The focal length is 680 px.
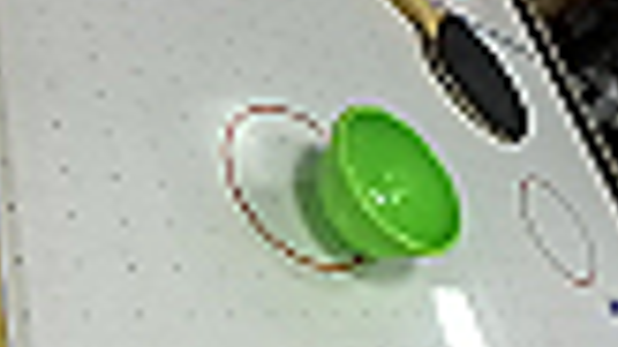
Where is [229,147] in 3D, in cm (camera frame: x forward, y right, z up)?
(43.7, -4.8, 1.6)

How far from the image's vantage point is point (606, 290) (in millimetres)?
680

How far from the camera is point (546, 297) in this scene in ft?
1.93

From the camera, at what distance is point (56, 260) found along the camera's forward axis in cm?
32.5

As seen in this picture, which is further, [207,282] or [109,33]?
[109,33]

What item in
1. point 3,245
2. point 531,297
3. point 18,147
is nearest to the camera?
point 3,245

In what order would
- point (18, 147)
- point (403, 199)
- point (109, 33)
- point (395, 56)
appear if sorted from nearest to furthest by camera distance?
1. point (18, 147)
2. point (109, 33)
3. point (403, 199)
4. point (395, 56)

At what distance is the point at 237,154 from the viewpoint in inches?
17.19

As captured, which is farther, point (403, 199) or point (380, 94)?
point (380, 94)

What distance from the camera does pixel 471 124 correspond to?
67.5 centimetres

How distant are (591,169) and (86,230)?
671 millimetres

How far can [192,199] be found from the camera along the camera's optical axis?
394 millimetres

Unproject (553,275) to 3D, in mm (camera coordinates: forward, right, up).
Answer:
(619, 231, -96)

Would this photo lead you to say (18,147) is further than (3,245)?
Yes

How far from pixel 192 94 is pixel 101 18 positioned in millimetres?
67

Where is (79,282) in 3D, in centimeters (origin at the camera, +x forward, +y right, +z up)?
(32.5, -10.3, -5.1)

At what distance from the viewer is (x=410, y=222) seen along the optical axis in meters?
0.47

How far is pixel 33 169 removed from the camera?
0.35 m

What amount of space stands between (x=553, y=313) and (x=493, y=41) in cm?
38.9

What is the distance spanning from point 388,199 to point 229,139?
0.12 metres

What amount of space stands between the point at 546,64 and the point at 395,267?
568 millimetres

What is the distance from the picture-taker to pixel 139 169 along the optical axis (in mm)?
384

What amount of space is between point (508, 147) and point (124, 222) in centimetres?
46.0
